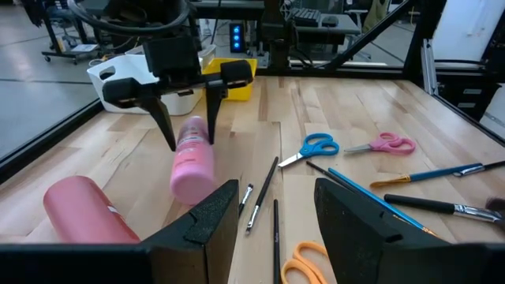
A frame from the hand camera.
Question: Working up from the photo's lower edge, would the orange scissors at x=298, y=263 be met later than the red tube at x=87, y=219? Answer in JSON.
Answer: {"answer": "no"}

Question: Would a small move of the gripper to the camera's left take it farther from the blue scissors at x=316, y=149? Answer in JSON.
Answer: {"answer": "yes"}

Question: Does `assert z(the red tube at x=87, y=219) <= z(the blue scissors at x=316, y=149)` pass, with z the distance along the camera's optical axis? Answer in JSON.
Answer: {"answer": "yes"}

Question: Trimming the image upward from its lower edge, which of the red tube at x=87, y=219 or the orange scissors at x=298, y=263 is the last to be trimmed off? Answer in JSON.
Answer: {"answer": "the red tube"}

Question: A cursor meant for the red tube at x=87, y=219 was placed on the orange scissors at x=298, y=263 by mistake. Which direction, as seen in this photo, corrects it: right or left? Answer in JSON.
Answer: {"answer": "left"}

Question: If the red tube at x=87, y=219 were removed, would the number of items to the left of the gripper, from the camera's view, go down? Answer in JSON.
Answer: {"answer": "yes"}

